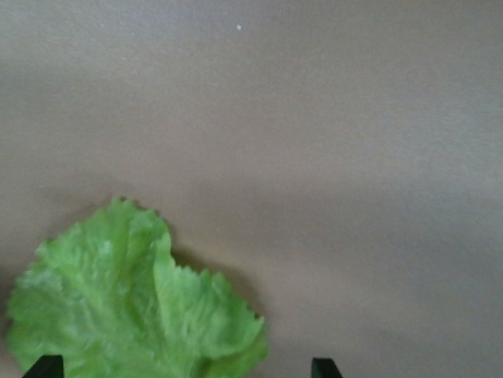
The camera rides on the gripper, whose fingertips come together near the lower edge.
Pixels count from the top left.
**If we only count the gripper's forward direction, how far is the lettuce from the fingertips? Don't use digits.**
three centimetres

**Sideways distance, fingertips to the lettuce? Don't use digits.**
left: two centimetres

